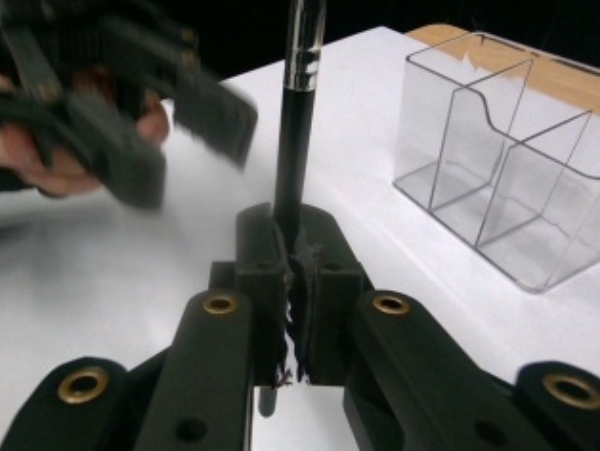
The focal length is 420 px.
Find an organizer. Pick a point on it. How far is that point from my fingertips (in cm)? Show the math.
Where the fingertips would meet: at (272, 245), depth ≈ 11.2 cm
Organizer: at (520, 151), depth ≈ 20.6 cm
Forward = object depth - fingertip depth = 20.6 - 11.2 = 9.4 cm
Right of the fingertips ≈ 13.1 cm
Down from the fingertips ≈ -4.1 cm
Distance = √(forward² + right² + down²) = √(9.4² + 13.1² + (-4.1)²) = 16.6 cm
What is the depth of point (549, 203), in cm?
20.4
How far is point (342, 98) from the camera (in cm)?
42.8
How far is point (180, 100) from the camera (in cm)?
16.5
